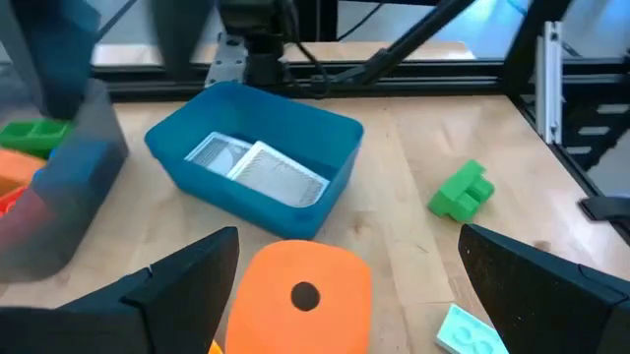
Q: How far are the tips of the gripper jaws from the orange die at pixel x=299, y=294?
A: Roughly 9.2 centimeters.
